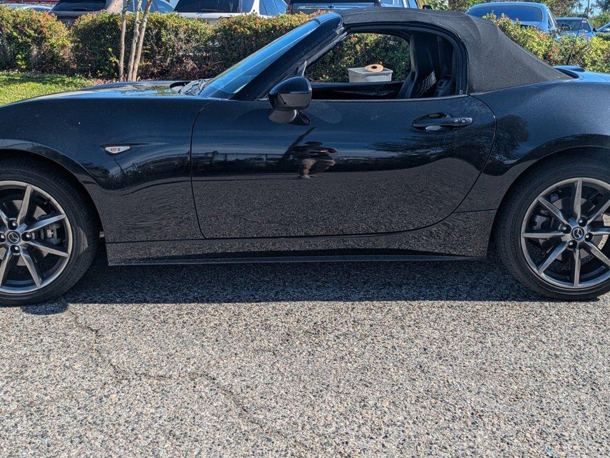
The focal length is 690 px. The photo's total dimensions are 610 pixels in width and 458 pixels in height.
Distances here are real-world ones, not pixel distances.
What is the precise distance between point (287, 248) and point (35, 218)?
49.2 inches

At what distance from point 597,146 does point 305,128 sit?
4.79 ft

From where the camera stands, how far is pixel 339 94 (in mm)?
4381

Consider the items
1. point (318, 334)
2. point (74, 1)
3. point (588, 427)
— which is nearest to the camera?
point (588, 427)

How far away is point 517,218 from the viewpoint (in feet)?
11.4

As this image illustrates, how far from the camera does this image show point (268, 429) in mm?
2470

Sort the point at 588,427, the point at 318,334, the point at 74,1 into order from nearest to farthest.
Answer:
the point at 588,427
the point at 318,334
the point at 74,1

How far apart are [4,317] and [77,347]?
56 centimetres

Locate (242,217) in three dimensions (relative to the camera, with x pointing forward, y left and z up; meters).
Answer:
(3.38, 0.31, 0.06)

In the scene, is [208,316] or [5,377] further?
[208,316]

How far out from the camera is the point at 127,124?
335 centimetres

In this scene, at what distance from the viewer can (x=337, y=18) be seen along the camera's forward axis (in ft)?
11.8

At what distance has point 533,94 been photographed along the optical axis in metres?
3.49

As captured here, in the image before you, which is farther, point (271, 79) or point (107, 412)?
point (271, 79)

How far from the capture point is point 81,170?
130 inches

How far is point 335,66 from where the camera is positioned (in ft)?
27.0

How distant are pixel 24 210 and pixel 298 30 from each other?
5.56 ft

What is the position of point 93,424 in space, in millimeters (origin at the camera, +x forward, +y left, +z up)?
(2505, 748, -687)

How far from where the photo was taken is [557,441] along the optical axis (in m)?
2.40

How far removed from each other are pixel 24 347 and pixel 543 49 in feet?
27.5

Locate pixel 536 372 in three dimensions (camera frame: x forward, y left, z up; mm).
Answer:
(2869, -950, -583)

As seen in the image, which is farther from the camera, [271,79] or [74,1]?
[74,1]

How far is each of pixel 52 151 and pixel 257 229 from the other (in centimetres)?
104
